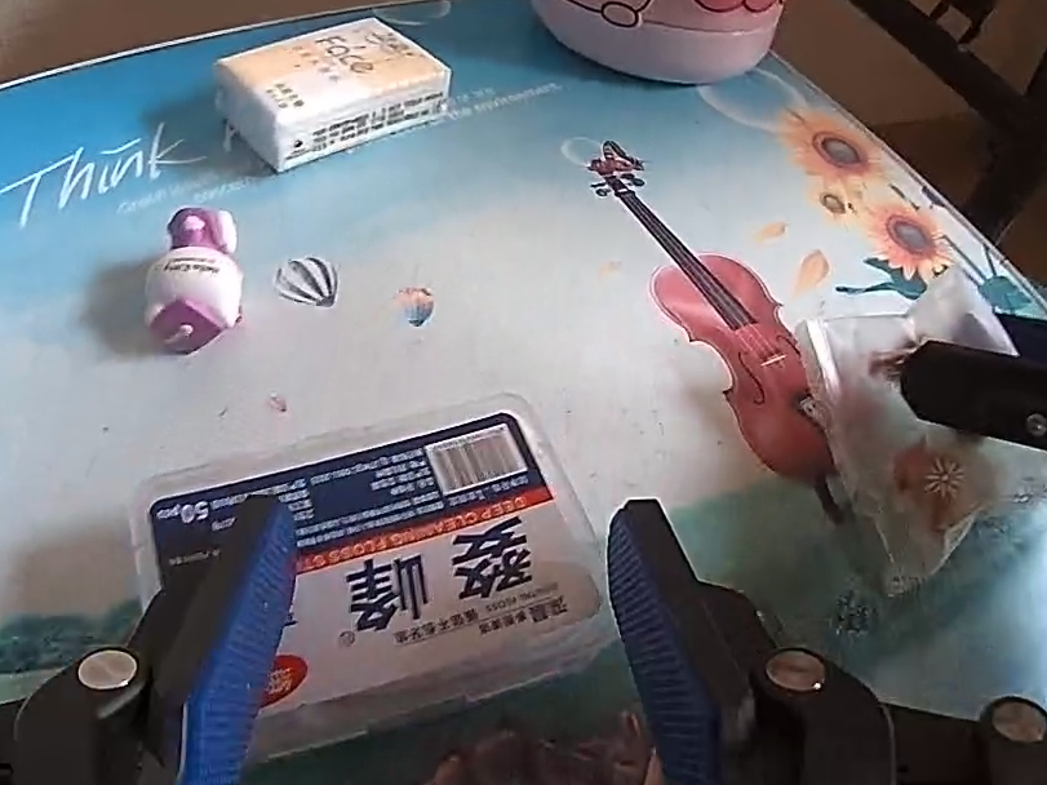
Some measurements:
Which way should the tissue pack slide to get closer to the centre of the photo, left or right?
Answer:
Right
To centre the tissue pack by trimming the frame, which side should I trim, left or right?
Answer:
Right
